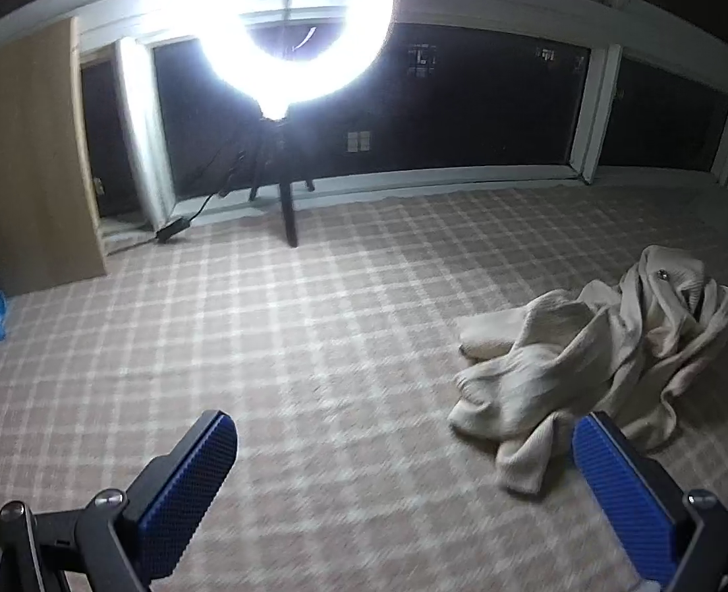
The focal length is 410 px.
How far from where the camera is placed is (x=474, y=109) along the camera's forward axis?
0.71 metres

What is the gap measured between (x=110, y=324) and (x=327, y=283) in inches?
11.69

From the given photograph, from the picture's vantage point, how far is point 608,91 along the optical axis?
673 mm

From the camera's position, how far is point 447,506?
11.50 inches

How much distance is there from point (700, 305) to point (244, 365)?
0.53 m

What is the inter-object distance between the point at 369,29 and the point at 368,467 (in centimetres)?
43.8

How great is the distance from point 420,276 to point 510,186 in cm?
37.2

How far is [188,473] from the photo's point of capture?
0.261ft

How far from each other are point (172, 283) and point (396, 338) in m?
0.32

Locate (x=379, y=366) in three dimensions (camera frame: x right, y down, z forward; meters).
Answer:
(0.015, 0.071, 0.409)

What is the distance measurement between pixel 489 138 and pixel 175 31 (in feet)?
2.04

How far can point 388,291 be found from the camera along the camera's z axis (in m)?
0.50

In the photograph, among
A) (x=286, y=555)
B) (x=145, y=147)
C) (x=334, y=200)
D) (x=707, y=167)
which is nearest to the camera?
(x=286, y=555)

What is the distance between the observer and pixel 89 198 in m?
0.48

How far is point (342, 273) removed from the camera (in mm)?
532

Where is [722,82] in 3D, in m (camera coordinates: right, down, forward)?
(0.990, -0.616, 0.688)

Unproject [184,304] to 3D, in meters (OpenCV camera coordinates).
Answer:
(-0.230, 0.011, 0.485)

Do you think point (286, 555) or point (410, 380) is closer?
point (286, 555)

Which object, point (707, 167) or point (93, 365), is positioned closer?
point (93, 365)

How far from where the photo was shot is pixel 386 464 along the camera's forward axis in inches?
12.75

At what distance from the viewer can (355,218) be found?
0.64m

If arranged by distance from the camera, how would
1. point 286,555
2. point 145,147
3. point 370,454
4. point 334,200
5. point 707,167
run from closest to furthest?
point 286,555
point 370,454
point 145,147
point 334,200
point 707,167
